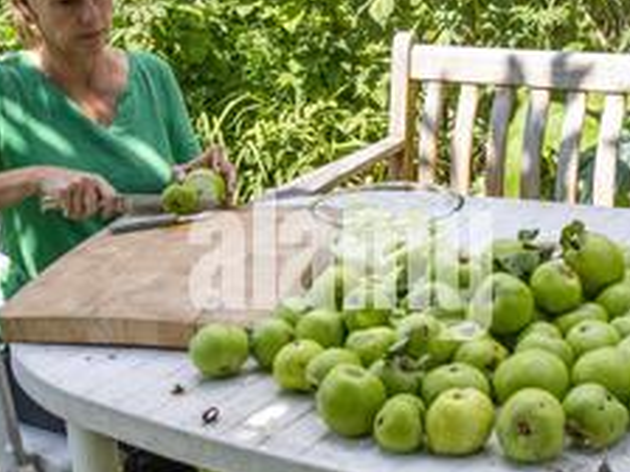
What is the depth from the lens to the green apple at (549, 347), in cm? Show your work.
Opposite edges: (519, 341), (575, 356)
Real span across the view: about 8.1 cm
Apparent span = sqrt((575 - 519)^2 + (356 - 341)^2) = 58 px
Focal length: about 1180 px
Distance = focal length * real span / apparent span = 1180 * 8.1 / 58 = 164.8 cm
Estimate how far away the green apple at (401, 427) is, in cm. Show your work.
Opposite edges: (399, 393), (399, 454)
Real span across the view: about 8.1 cm
Apparent span = 454 - 393 = 61 px
Distance = focal length * real span / apparent span = 1180 * 8.1 / 61 = 156.7 cm
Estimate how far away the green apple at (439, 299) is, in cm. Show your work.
Opposite edges: (406, 294), (466, 307)
Real span across the view: about 9.1 cm
Apparent span = sqrt((466 - 406)^2 + (307 - 294)^2) = 61 px
Distance = focal length * real span / apparent span = 1180 * 9.1 / 61 = 176.0 cm
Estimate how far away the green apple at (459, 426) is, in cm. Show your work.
Opposite edges: (424, 420), (494, 420)
Real span across the view: about 9.2 cm
Apparent span = 494 - 424 = 70 px
Distance = focal length * real span / apparent span = 1180 * 9.2 / 70 = 155.1 cm
